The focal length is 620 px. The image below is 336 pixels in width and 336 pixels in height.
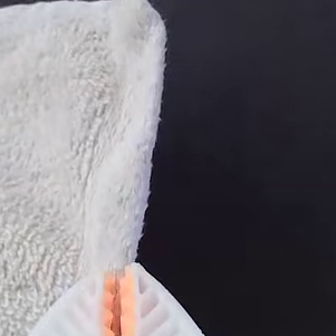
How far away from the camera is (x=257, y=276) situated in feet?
0.592

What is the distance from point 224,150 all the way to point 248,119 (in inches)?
0.51

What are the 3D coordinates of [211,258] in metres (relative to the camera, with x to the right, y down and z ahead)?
(0.013, 0.027, 0.185)

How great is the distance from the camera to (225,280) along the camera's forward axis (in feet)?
0.596

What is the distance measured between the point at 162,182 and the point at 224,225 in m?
0.025

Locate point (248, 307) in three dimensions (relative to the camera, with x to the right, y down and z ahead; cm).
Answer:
(2.4, 4.1, 17.8)

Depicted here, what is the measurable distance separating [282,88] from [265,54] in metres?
0.014

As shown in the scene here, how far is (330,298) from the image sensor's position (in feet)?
0.573

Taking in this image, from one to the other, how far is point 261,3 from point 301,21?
0.016m

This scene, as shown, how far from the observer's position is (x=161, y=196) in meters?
0.193

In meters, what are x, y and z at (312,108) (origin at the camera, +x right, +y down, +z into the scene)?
(0.047, -0.019, 0.195)

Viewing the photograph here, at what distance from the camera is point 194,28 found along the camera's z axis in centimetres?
21.0

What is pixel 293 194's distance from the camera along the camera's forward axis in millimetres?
187

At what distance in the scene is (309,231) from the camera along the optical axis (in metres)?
0.182

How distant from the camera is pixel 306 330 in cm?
17.3

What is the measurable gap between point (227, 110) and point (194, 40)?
29mm

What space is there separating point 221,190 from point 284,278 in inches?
1.34

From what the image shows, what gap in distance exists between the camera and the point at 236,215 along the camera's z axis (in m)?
0.188
